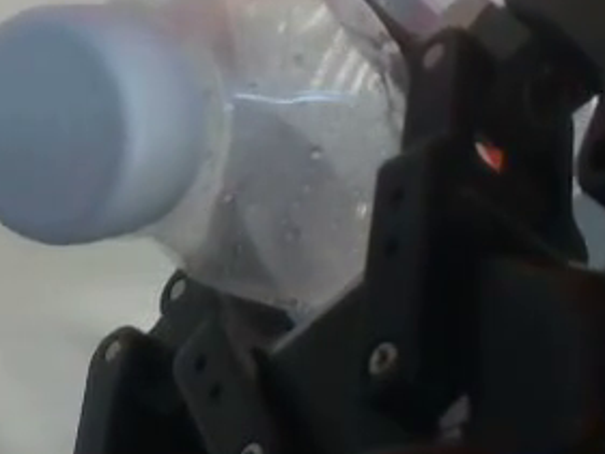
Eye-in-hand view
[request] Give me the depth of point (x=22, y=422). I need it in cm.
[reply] 77.7 cm.
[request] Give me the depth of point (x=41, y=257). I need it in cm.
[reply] 63.8 cm.
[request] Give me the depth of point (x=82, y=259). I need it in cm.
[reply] 66.3 cm.
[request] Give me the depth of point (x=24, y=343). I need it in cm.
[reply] 69.8 cm.
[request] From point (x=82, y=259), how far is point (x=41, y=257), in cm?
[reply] 3.0 cm.
